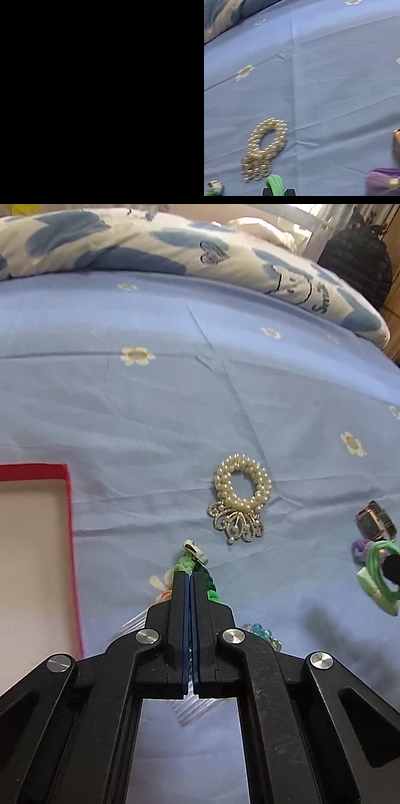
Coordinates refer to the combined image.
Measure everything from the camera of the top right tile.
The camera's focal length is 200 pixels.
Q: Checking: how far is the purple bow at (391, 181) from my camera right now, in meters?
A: 0.143 m
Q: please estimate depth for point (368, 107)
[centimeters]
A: 23.6 cm
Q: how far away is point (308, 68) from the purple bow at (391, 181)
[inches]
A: 9.3 in
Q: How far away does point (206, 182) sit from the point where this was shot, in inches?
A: 9.7 in
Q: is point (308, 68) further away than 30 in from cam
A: No
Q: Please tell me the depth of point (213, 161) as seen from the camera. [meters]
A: 0.272 m
